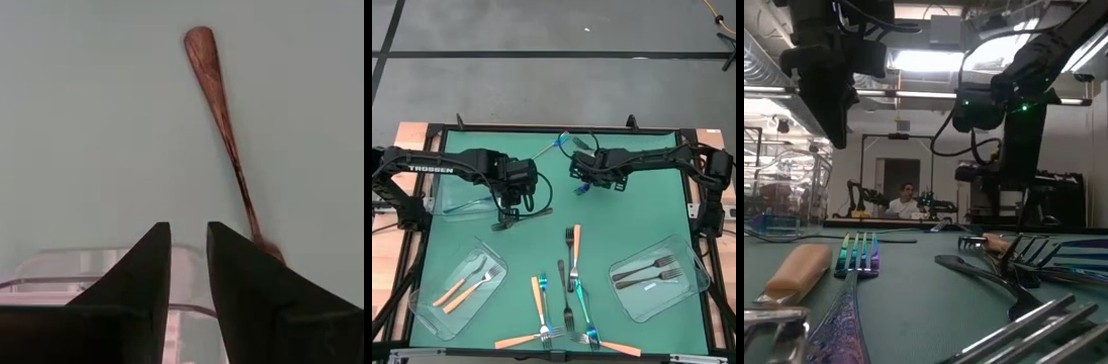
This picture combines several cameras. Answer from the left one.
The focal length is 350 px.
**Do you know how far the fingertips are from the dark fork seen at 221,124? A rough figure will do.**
The dark fork seen at 221,124 is 5 in away.

